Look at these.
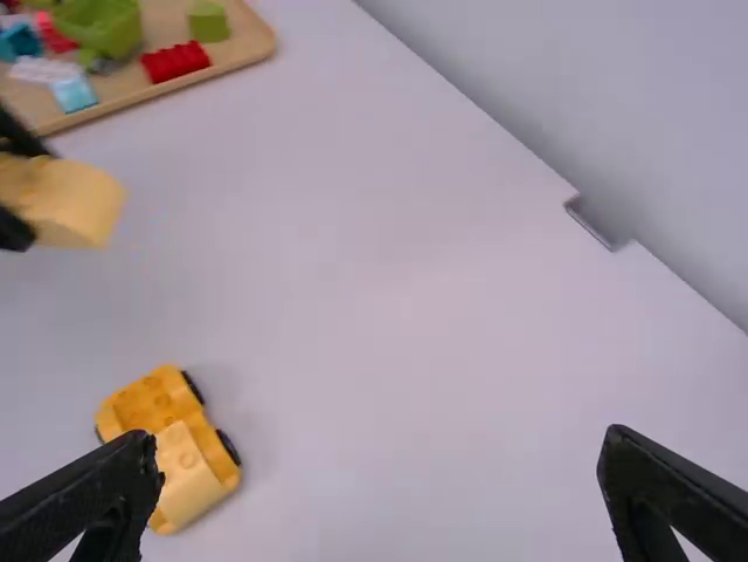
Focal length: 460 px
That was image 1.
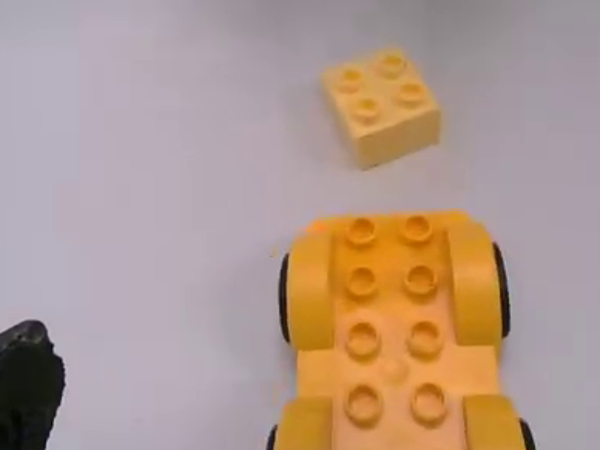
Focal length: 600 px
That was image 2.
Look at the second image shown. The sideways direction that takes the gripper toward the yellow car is right.
